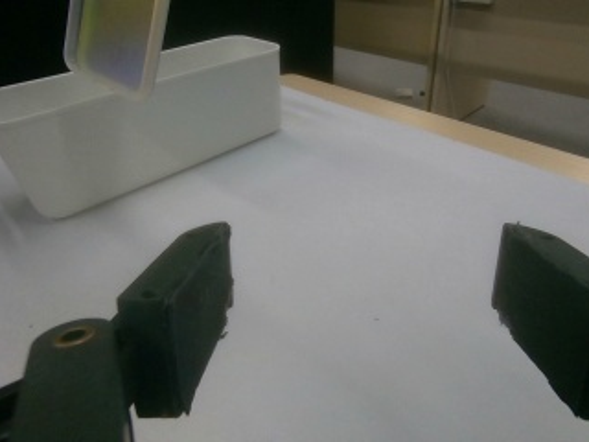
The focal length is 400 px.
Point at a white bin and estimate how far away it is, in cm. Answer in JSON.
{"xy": [87, 142], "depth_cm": 32.6}
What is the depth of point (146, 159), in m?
0.366
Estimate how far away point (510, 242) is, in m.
0.089
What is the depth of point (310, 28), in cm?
115.1
